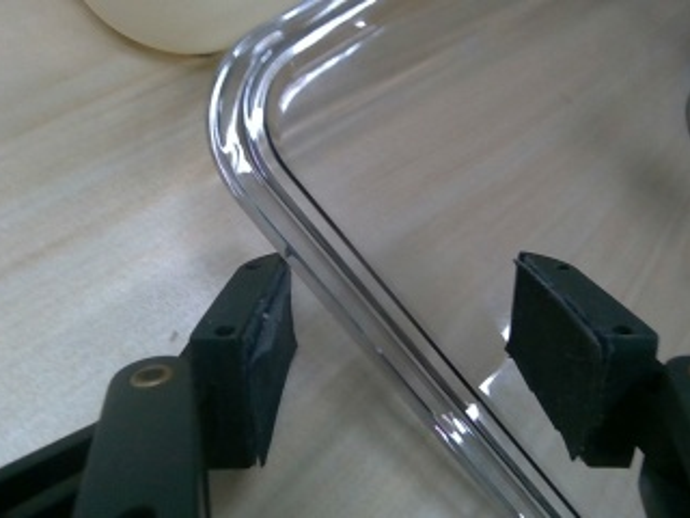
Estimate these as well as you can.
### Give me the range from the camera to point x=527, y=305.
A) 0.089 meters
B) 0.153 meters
A)

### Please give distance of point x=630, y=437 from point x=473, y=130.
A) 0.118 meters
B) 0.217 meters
A)

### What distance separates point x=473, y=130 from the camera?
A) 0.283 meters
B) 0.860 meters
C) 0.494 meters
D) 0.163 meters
D)

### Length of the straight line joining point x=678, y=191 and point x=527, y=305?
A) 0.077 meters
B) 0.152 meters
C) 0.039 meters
B)

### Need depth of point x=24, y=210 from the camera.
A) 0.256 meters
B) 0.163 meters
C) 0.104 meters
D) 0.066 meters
C)

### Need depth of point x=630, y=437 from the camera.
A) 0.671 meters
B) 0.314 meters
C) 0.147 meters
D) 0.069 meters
D)

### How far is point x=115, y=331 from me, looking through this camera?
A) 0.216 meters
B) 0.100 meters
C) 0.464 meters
B)

